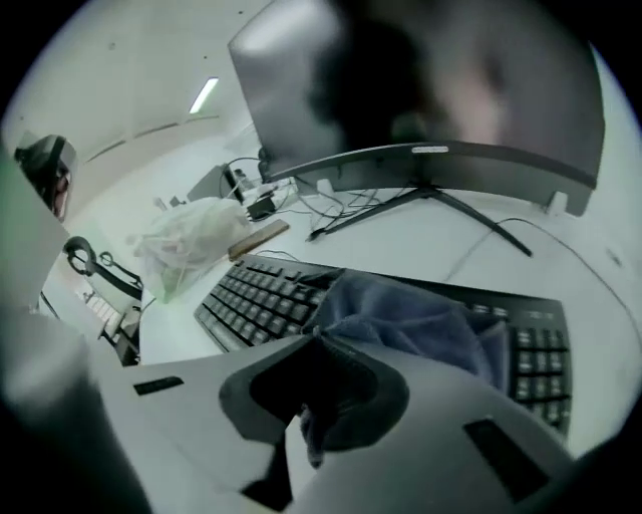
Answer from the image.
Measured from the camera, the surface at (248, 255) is 10 inches away.
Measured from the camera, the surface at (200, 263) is 12 inches away.
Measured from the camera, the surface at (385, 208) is 10 inches away.
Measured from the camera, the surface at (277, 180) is 12 inches away.
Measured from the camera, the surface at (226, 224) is 13 inches away.
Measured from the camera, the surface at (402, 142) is 6 inches away.
